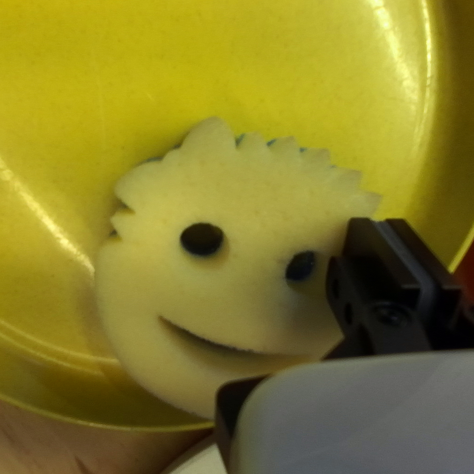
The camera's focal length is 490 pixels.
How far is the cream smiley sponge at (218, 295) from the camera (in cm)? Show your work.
Physical span ≈ 9.8 cm
Endpoints: (186, 410), (264, 138)
Span in pixels = √((264 − 186)² + (410 − 138)²) = 283 px
Distance = focal length × physical span ÷ span in pixels = 490 × 9.8 ÷ 283 = 17.0 cm
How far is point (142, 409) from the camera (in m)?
0.200
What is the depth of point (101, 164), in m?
0.190
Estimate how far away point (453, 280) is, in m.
0.120
